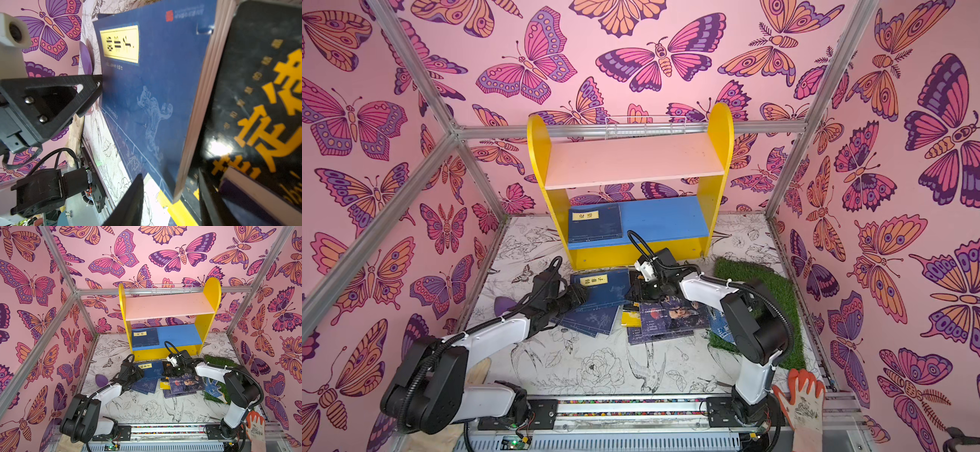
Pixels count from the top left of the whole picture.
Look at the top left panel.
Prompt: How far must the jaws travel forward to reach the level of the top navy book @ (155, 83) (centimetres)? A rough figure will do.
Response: Still 4 cm.

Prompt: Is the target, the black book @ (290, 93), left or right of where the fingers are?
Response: For the black book @ (290, 93), it's right.

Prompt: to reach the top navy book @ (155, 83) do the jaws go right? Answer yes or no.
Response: No

